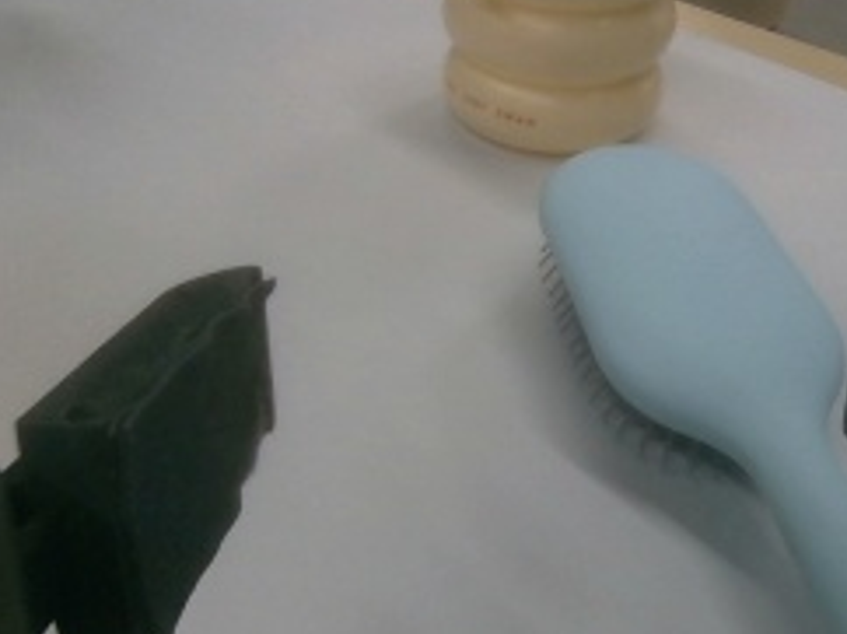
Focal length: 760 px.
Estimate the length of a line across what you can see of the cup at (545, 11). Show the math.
True size ≈ 9.7 cm
Edge pixels: (442, 7), (673, 17)
Apparent size = sqrt((673 - 442)^2 + (17 - 7)^2) = 231 px
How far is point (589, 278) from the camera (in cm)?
22.3
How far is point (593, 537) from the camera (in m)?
0.192
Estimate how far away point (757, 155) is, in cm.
34.9
